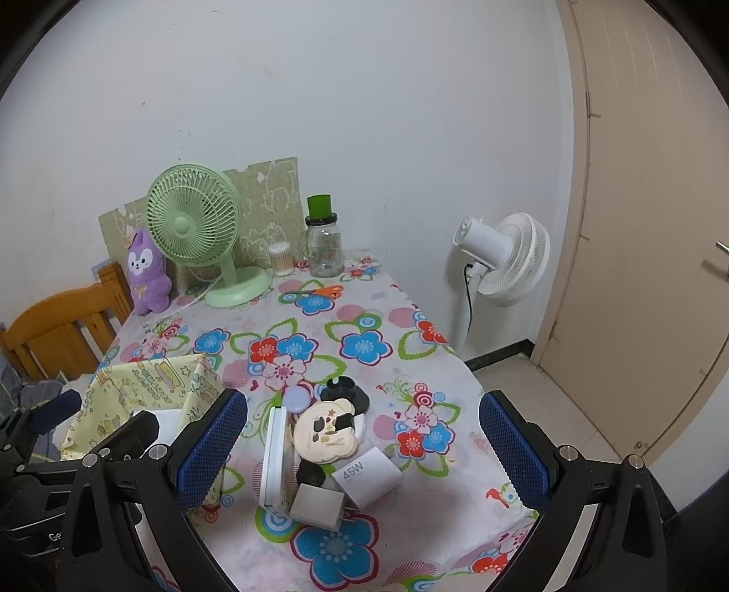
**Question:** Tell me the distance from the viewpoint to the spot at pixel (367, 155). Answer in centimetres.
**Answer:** approximately 65.3 centimetres

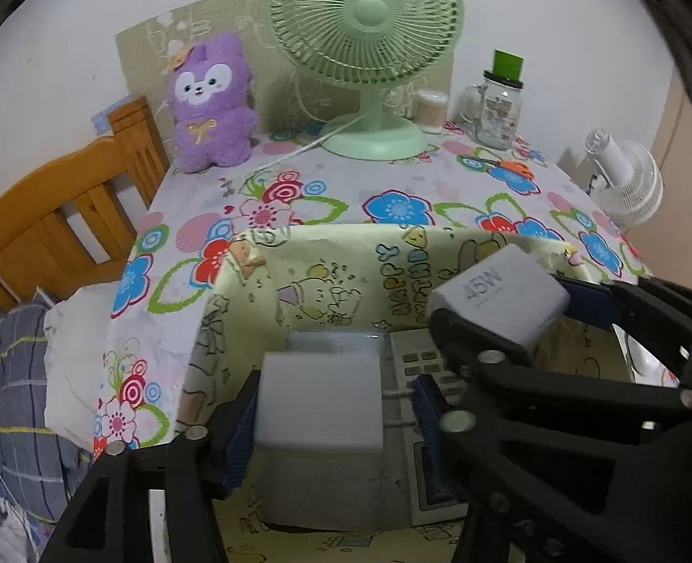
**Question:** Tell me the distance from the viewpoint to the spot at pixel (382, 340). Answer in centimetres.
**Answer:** approximately 18.8 centimetres

